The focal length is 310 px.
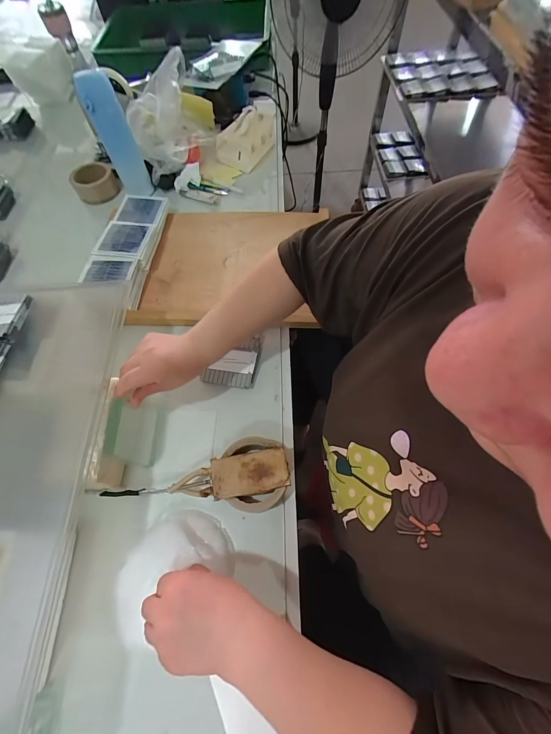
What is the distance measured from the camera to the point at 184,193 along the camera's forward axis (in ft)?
2.504

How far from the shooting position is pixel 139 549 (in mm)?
385

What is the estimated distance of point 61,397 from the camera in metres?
0.434

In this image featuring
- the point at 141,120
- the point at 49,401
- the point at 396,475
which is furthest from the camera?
the point at 141,120

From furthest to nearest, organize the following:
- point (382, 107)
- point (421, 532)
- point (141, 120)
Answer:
point (382, 107), point (141, 120), point (421, 532)

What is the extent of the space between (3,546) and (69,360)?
237 mm

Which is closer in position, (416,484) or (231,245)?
(416,484)

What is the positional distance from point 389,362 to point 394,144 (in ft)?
5.869

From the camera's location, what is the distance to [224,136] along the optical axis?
782mm

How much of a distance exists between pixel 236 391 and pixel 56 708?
0.417 meters

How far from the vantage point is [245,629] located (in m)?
0.266

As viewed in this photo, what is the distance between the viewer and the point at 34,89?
1.024 m

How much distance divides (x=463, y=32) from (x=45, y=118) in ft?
5.266

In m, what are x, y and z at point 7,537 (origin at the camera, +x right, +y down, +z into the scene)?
(-0.291, 0.185, 0.336)

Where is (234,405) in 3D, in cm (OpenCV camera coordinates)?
(-6.5, 6.2, 49.4)

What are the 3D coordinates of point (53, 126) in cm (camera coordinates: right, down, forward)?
(-80.0, -86.6, 111.5)

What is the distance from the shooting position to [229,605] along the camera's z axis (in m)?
0.279

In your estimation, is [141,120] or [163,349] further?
[141,120]

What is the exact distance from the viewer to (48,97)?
1.033 m

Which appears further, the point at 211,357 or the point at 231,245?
the point at 231,245

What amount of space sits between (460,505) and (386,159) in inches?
68.38

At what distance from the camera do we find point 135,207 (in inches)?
28.36

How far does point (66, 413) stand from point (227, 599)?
12.78 inches
